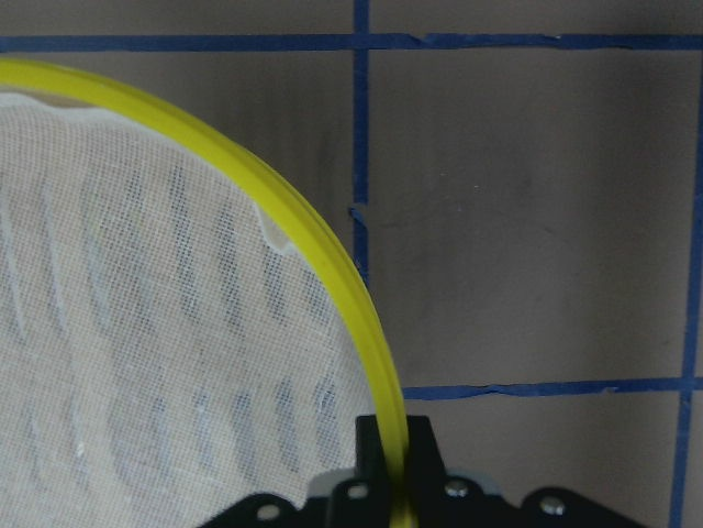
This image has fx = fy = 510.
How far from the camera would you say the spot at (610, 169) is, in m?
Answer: around 0.348 meters
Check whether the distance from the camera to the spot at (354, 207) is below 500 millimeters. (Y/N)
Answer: Y
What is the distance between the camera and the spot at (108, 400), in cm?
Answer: around 17.5 centimeters
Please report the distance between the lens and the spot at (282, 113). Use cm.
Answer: around 33.2 centimeters
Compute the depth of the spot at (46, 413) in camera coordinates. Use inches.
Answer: around 6.9 inches
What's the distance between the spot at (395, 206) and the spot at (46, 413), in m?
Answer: around 0.233 meters
